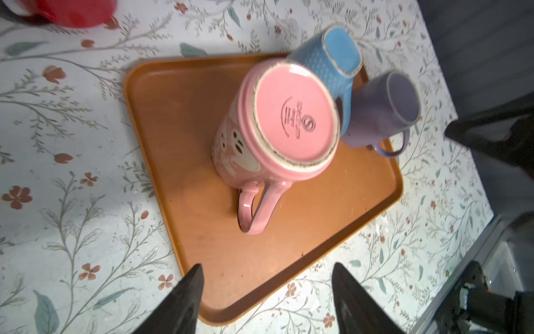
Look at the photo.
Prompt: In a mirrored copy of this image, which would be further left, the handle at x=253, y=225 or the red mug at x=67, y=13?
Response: The handle.

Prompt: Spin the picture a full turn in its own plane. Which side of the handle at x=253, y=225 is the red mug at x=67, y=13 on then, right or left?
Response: Left.

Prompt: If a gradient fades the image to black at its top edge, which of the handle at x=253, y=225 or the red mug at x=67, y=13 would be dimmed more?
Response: The red mug.

